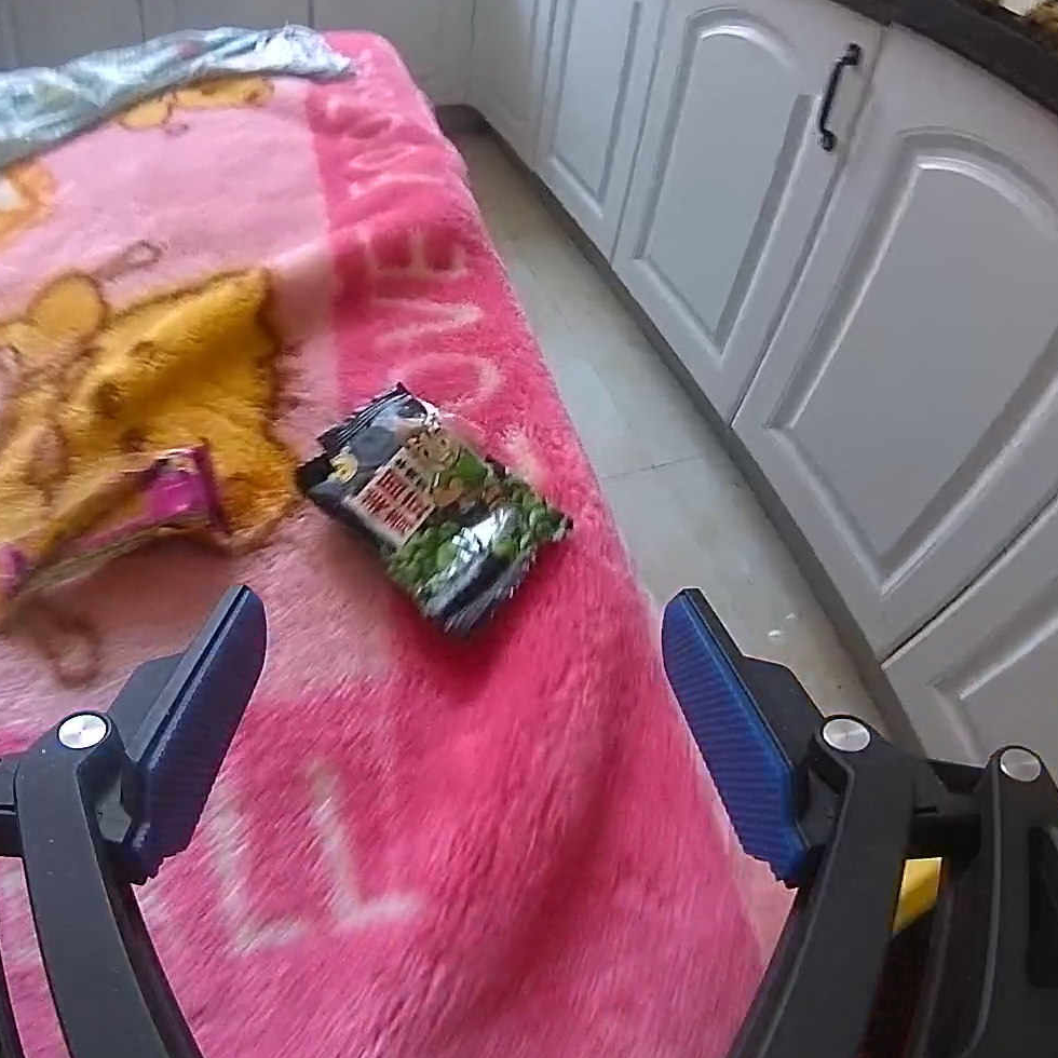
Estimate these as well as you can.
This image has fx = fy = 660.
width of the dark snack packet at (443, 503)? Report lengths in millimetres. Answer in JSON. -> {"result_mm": 47}
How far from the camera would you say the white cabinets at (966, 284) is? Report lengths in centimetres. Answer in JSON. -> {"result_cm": 47.0}
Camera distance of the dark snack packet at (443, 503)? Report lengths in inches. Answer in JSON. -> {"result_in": 7.8}
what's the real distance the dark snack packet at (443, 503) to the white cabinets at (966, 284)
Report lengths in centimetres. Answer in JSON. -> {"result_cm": 56.5}
